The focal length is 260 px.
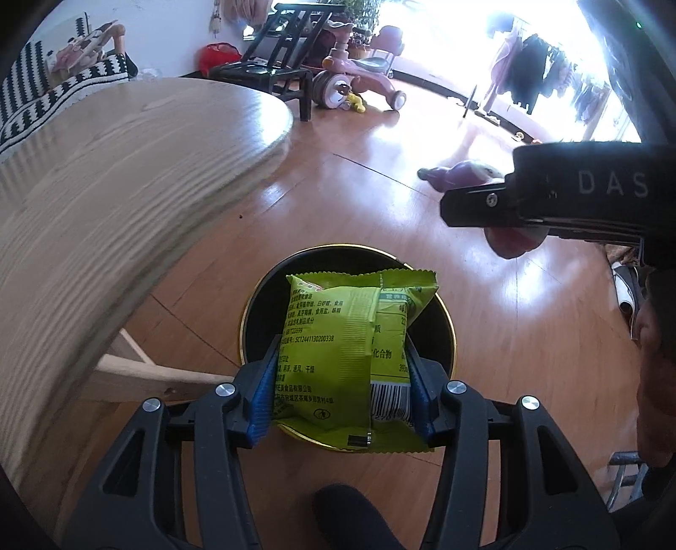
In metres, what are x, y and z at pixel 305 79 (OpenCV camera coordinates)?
(-0.152, -0.873, 0.923)

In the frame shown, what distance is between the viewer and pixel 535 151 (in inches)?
2.08

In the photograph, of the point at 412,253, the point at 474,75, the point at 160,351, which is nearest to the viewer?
the point at 160,351

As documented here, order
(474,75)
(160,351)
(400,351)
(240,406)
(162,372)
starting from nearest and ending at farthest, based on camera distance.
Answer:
1. (240,406)
2. (400,351)
3. (162,372)
4. (160,351)
5. (474,75)

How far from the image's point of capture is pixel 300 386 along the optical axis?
87 mm

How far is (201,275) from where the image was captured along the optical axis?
56.0cm

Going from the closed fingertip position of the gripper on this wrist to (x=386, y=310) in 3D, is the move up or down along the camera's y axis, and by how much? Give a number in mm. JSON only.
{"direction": "up", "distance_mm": 21}

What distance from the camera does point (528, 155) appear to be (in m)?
0.06

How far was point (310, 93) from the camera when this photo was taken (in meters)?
1.00

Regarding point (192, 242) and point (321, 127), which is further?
point (321, 127)

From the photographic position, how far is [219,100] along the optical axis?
0.503 feet

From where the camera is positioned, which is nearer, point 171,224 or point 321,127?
point 171,224

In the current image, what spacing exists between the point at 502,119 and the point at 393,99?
1.79 meters

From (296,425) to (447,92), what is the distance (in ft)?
11.01

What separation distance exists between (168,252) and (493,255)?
95.1 centimetres

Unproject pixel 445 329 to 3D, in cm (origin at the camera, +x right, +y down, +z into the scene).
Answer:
(13.5, 7.0, 30.9)

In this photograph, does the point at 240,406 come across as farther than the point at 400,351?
No

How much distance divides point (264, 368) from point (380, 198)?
2.714 feet

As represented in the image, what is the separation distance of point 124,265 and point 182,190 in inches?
1.59

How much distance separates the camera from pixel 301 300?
11.1 centimetres

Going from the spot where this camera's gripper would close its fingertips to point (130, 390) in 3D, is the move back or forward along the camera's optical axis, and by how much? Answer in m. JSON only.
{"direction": "forward", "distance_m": 0.035}

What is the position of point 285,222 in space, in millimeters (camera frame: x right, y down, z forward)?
(-151, -145, 705)

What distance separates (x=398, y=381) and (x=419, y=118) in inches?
75.40

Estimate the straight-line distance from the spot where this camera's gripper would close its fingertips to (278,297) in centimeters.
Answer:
20.9

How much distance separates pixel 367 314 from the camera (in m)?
0.10

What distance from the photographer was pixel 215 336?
48.8 cm

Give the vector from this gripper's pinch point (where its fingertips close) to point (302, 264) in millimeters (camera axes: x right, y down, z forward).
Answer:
(-46, -47, 192)
